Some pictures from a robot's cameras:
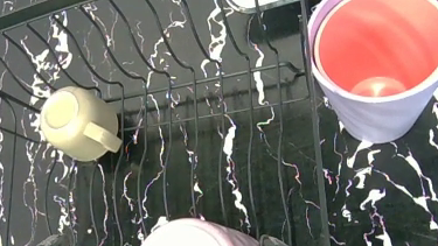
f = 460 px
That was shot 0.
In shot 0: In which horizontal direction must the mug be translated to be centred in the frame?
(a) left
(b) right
b
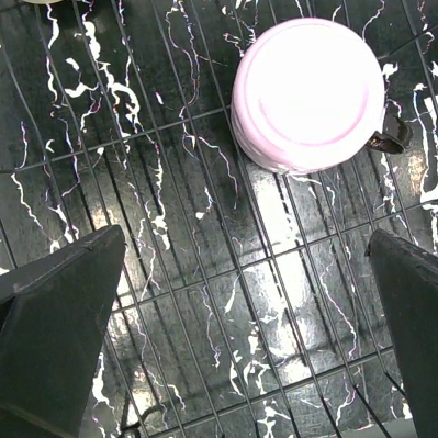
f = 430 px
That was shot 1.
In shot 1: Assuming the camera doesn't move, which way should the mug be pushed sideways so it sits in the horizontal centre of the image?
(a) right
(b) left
b
